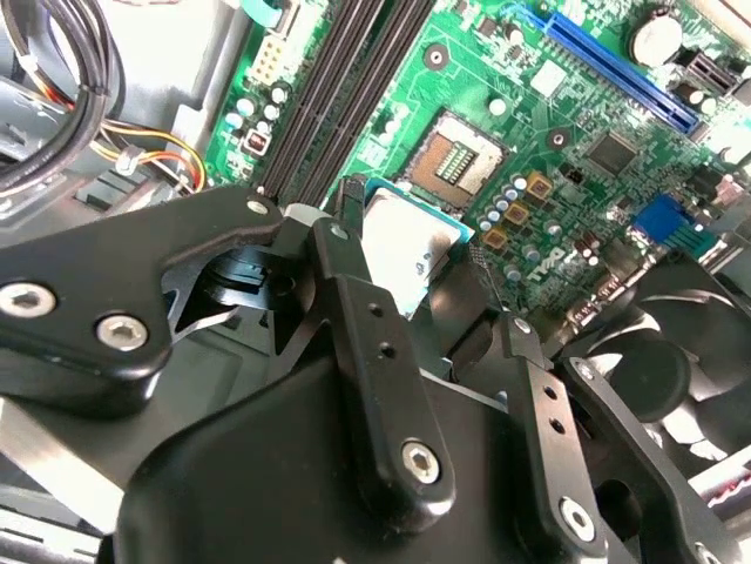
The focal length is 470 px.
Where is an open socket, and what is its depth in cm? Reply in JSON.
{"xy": [459, 159], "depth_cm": 24.3}
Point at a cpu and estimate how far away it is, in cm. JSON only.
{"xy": [405, 242], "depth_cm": 14.9}
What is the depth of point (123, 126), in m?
0.228
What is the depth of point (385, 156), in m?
0.245
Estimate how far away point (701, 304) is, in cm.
19.8
